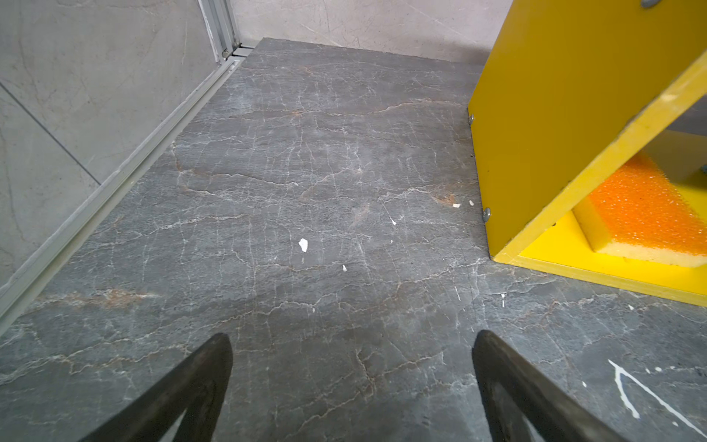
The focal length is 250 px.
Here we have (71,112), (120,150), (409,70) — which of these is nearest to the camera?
(71,112)

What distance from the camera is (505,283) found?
17.1 cm

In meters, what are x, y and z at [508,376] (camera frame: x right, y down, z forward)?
(0.047, 0.048, 0.076)

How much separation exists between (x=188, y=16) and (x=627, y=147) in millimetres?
477

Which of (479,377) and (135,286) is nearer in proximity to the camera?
(479,377)

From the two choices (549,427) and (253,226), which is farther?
(253,226)

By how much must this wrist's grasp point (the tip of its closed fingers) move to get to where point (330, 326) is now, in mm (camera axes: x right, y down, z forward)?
(-13, 15, 55)

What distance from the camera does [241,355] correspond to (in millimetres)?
138

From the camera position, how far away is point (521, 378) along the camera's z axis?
0.230 ft

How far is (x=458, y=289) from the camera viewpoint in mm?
166

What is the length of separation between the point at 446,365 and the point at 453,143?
195mm

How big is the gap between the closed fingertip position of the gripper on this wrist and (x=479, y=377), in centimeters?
4.9

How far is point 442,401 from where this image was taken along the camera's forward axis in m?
0.13

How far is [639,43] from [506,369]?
0.12 metres

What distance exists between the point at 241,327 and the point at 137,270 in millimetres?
82

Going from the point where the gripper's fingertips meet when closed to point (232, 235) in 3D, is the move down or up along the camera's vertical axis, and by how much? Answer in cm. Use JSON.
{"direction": "up", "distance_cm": 3.3}

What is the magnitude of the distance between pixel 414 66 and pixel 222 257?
1.116 feet

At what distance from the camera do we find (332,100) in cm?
29.3

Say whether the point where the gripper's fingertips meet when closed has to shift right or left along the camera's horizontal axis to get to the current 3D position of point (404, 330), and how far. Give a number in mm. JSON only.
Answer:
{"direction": "right", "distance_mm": 32}

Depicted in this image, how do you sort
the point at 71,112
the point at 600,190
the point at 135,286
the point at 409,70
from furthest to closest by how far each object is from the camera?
the point at 409,70, the point at 71,112, the point at 600,190, the point at 135,286

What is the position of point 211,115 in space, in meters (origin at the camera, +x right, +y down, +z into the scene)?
(-0.151, -0.093, 0.262)

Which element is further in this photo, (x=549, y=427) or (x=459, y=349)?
(x=459, y=349)

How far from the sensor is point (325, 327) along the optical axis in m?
0.15

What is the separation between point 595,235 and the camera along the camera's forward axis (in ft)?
0.57

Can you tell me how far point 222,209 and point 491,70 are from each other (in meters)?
0.28

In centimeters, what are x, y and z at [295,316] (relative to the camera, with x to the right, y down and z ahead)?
(-3.5, 6.1, 15.1)

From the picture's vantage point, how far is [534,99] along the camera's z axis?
15.8 centimetres
